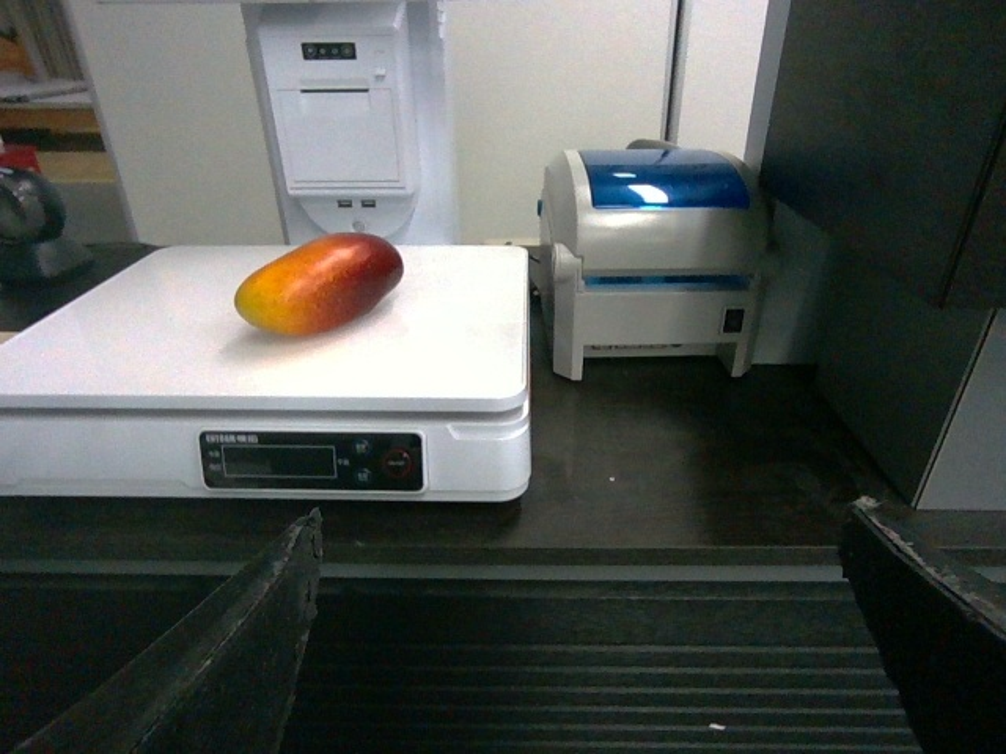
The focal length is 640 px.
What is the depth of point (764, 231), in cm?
50.0
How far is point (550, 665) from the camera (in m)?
0.425
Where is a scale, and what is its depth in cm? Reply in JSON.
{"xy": [190, 354], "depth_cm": 40.9}
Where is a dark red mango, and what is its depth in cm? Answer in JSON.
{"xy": [318, 283], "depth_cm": 40.7}
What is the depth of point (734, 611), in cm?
40.8
